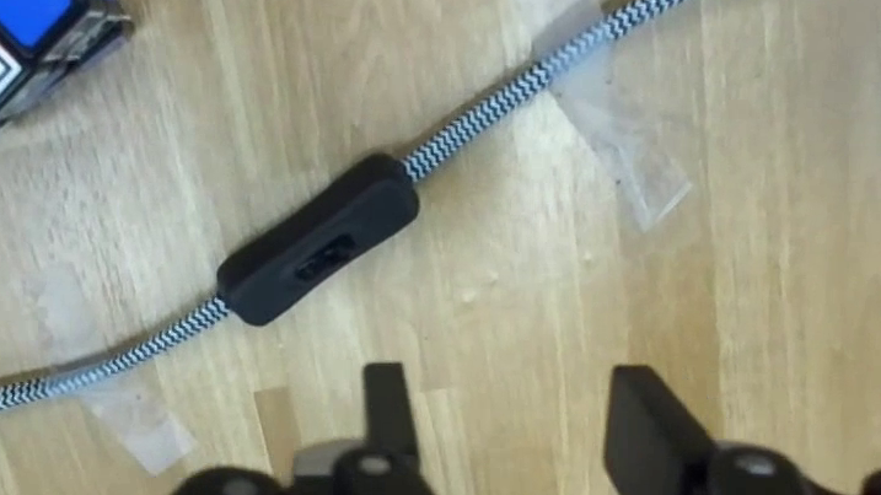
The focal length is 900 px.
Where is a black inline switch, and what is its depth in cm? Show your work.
Location: (360, 210)
Edge pixels: (229, 305), (407, 176)
Apparent size = √((407 − 229)² + (305 − 176)²) = 220 px
Real size ≈ 5.8 cm
Distance from the camera = focal length × real size ÷ apparent size = 900 × 5.8 ÷ 220 = 23.7 cm
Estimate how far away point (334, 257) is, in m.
0.24
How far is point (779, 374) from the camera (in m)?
0.27
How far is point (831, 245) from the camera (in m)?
0.26
